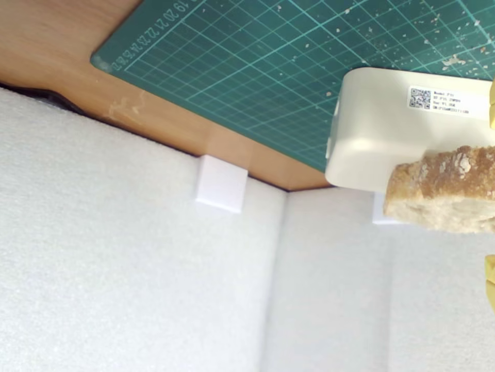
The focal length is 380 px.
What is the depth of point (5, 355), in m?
0.39
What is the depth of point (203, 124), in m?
0.45
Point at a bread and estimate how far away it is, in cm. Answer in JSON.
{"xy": [476, 189], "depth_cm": 21.6}
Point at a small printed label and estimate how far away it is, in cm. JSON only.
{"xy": [432, 99], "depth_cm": 27.4}
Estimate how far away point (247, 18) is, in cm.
25.2
